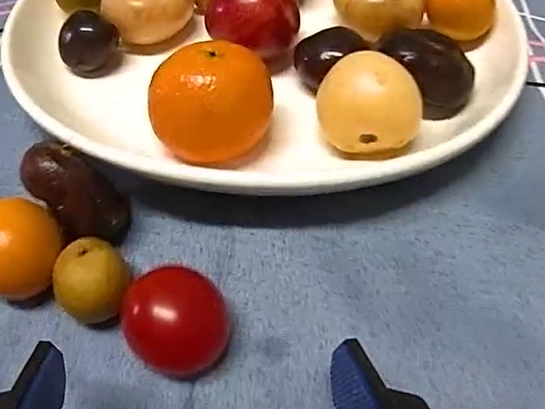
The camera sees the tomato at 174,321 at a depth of 5 in.
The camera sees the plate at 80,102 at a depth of 8 in.
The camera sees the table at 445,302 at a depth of 6 in.
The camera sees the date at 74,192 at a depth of 6 in.
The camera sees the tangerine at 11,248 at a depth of 6 in.
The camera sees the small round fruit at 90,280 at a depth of 6 in.
